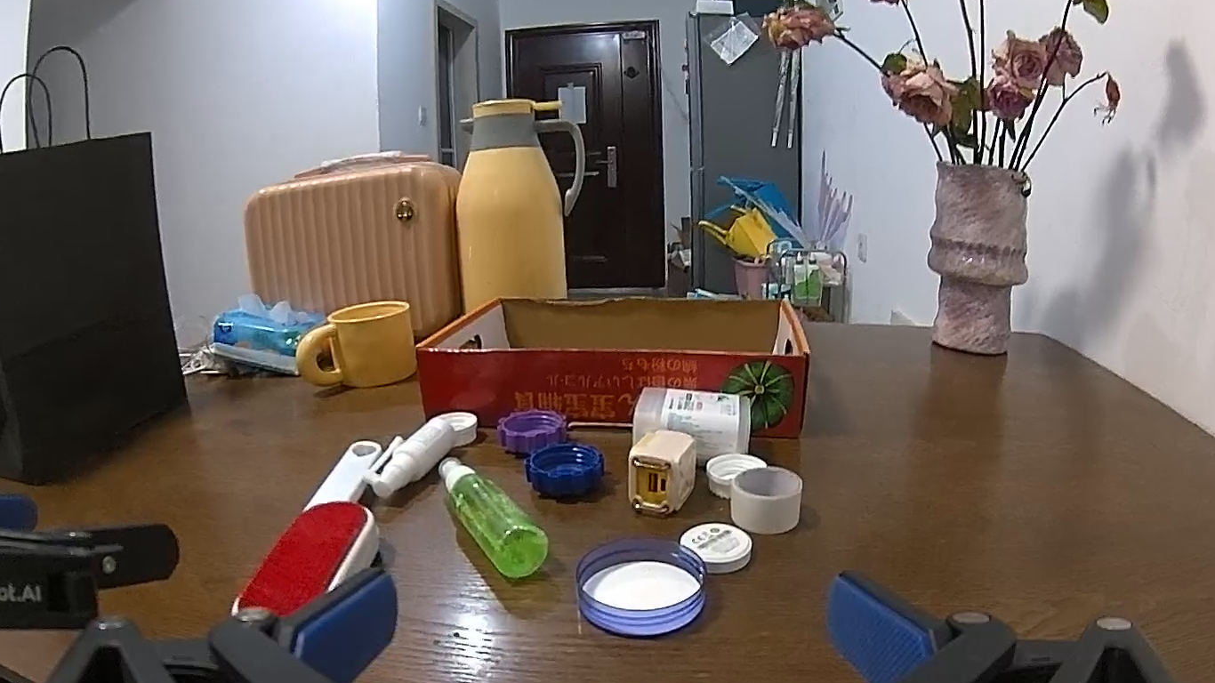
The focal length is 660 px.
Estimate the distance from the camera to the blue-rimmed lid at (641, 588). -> 34.1 cm.
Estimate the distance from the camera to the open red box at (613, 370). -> 52.7 cm.
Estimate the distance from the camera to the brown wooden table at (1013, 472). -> 45.1 cm.
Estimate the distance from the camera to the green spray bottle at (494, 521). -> 36.4 cm.
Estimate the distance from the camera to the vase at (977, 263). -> 71.0 cm.
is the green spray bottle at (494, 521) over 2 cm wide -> Yes.
